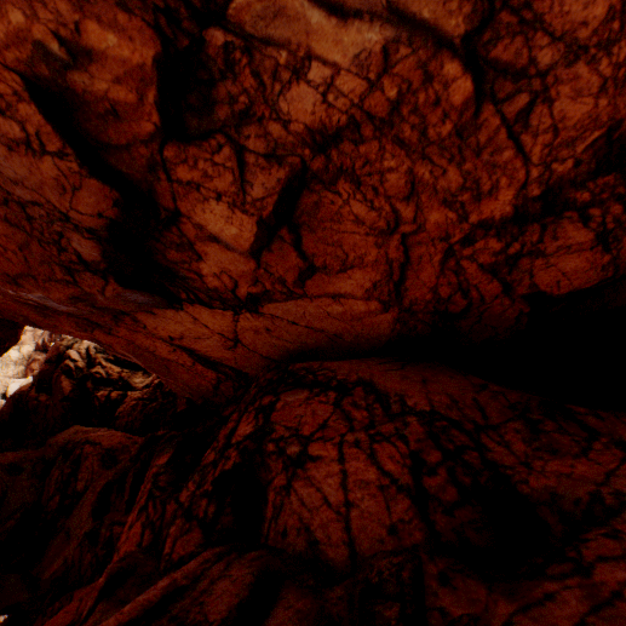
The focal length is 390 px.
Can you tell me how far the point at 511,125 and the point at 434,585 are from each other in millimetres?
5850

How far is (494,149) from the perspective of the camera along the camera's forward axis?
5413 mm

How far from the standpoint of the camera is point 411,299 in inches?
292

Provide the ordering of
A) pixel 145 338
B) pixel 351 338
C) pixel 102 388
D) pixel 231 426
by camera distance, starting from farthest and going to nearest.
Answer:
1. pixel 102 388
2. pixel 145 338
3. pixel 351 338
4. pixel 231 426

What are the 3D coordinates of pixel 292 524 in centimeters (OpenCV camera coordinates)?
(-28, 299, 528)

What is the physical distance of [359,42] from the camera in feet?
17.2

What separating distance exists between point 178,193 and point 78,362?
3832 centimetres

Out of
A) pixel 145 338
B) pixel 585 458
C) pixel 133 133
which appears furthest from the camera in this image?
pixel 145 338

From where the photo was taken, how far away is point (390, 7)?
5087mm

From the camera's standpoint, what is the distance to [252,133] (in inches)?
242

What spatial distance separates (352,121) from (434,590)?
606 cm

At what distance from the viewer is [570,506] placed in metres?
4.31

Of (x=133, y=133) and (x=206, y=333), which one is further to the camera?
(x=206, y=333)

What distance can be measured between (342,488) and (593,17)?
252 inches

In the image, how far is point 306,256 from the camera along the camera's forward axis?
7491 millimetres

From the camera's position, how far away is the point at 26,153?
273 inches

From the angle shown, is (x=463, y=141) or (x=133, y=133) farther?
(x=133, y=133)

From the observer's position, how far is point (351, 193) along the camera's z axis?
6.24m

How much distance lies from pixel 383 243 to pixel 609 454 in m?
4.47

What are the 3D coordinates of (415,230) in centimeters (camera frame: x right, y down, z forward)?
(171, -134, 640)

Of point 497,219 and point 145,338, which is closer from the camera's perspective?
point 497,219

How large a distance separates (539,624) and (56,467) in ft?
107

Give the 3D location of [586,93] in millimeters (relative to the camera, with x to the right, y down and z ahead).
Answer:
(3339, -2652, 4705)
